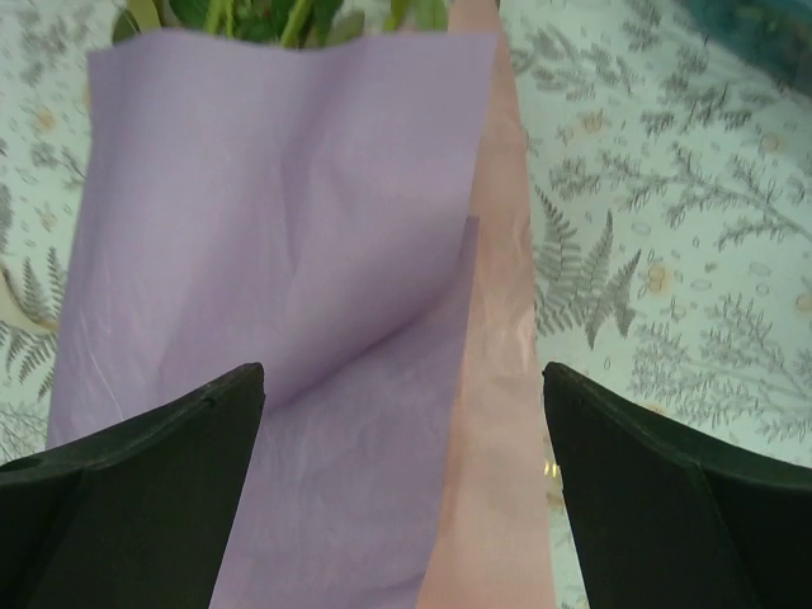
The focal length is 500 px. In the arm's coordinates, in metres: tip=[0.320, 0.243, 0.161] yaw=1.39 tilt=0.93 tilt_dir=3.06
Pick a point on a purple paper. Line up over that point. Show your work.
Purple paper: pixel (274, 206)
Going straight down, the gripper lands at: (436, 356)
Error right in the image ≈ -0.073 m
Error up in the image ≈ 0.073 m
Image right, in the arm's axes = (cos(yaw), sin(yaw)) = (cos(1.39), sin(1.39)) = (0.180, 0.984)
Image up, in the arm's axes = (-sin(yaw), cos(yaw)) = (-0.984, 0.180)
Move = error right × image right + error up × image up = -0.073 × (0.180, 0.984) + 0.073 × (-0.984, 0.180) = (-0.085, -0.059) m
Target = tip + move = (0.320, 0.243) + (-0.085, -0.059) = (0.235, 0.184) m
Distance to move = √((-0.085)² + (-0.059)²) = 0.103 m
Lined up before the move (within 0.02 m)? 0.103 ≥ 0.02, so no
